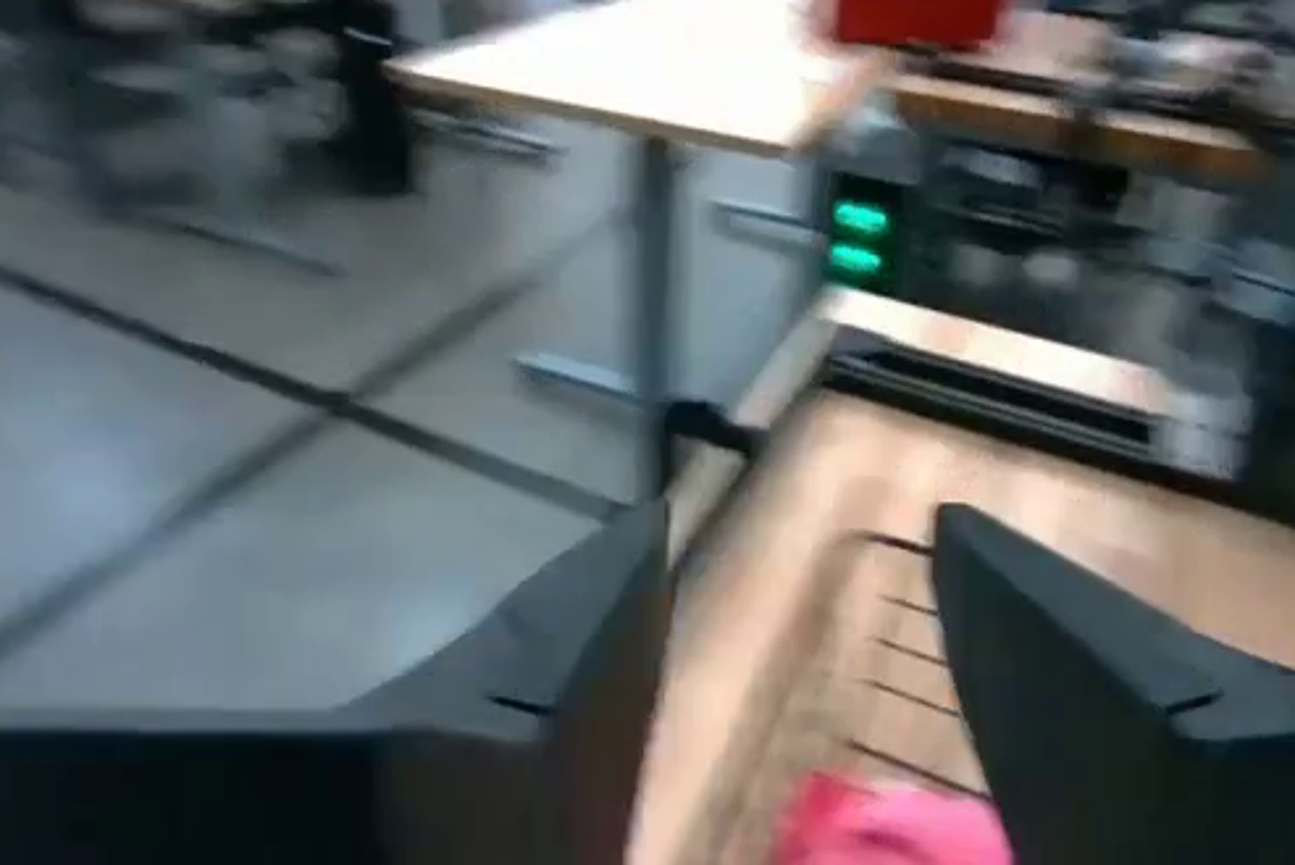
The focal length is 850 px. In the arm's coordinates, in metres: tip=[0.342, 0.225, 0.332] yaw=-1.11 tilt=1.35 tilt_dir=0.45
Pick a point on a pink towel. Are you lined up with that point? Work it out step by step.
Pink towel: pixel (860, 824)
Going straight down, the gripper lands: below the image
Gap right in the image ≈ 0.043 m
Gap up in the image ≈ 0.102 m
Image right, in the arm's axes = (cos(yaw), sin(yaw)) = (cos(-1.11), sin(-1.11)) = (0.445, -0.896)
Image up, in the arm's axes = (-sin(yaw), cos(yaw)) = (0.896, 0.445)
Move = gap right × image right + gap up × image up = 0.043 × (0.445, -0.896) + 0.102 × (0.896, 0.445) = (0.111, 0.007) m
Target = tip + move = (0.342, 0.225) + (0.111, 0.007) = (0.453, 0.232) m
Length of the move = √(0.111² + 0.007²) = 0.111 m
Lined up (within 0.02 m)? 0.111 ≥ 0.02, so no
